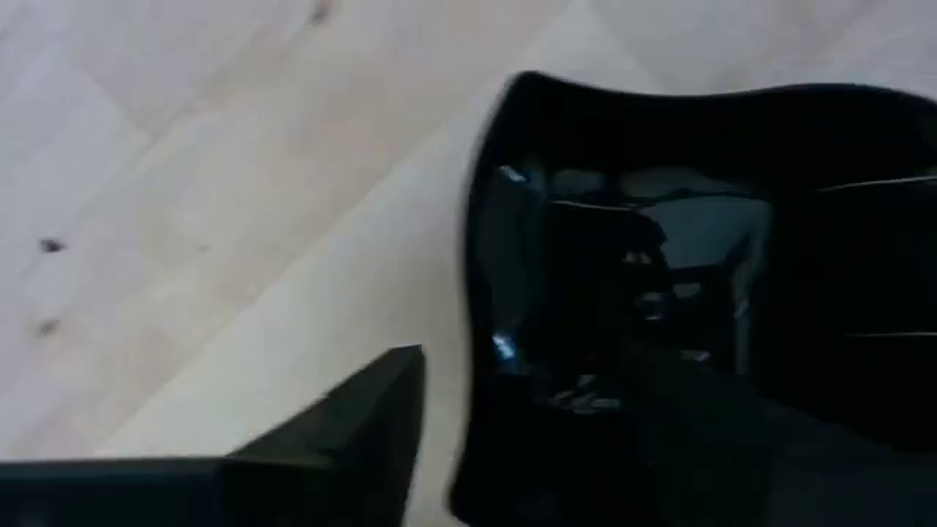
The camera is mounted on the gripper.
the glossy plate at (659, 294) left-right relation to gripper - Right
